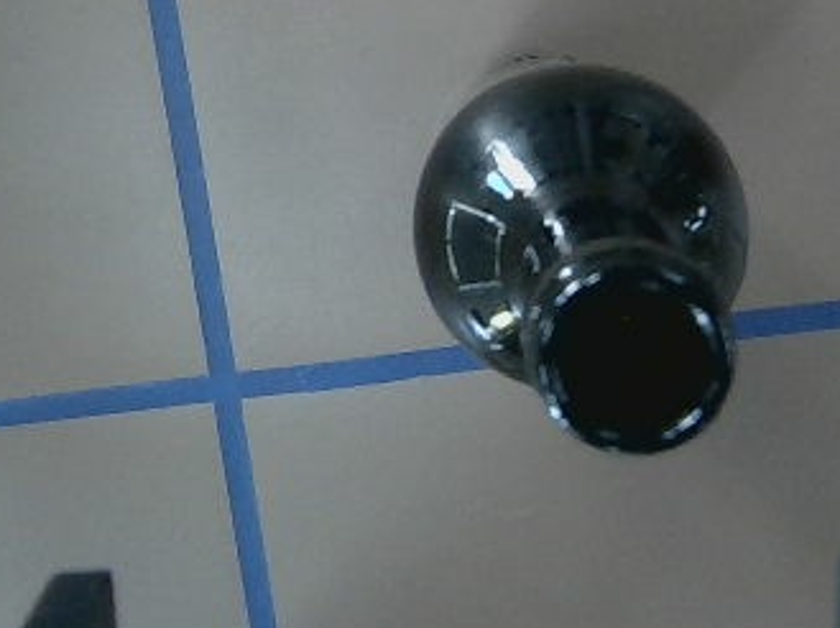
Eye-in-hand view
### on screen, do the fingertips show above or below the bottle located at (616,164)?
below

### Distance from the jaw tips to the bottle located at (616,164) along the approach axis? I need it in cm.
7

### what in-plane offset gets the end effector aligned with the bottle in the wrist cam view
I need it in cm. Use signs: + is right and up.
(3, 5)

